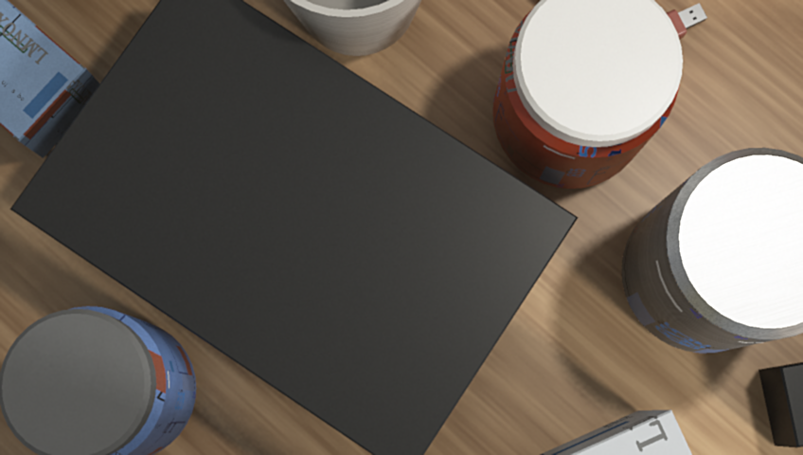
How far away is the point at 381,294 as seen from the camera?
1.701ft

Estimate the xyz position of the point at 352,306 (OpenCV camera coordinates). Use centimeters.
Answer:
(-2.0, 3.3, 51.8)

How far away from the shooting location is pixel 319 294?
518mm

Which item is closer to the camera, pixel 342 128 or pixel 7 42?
pixel 342 128

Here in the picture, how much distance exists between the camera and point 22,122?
558mm

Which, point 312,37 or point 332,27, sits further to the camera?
point 312,37

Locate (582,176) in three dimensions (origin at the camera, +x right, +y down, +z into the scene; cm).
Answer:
(8.0, -2.2, 55.7)

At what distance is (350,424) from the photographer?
0.511 metres

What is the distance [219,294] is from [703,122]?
24.4cm

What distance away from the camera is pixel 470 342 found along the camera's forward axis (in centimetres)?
51.5

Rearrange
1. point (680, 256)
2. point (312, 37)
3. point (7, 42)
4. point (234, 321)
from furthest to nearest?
point (312, 37) > point (7, 42) > point (234, 321) > point (680, 256)

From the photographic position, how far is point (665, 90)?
0.498 meters

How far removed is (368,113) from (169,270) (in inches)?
4.16

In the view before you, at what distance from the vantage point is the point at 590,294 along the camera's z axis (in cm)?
58.4

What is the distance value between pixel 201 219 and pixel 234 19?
3.43 inches

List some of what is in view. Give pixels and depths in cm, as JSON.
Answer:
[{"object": "can", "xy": [722, 255], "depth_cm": 47.6}]

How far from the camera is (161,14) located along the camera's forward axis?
0.536 meters

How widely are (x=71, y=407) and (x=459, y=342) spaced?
0.510 feet
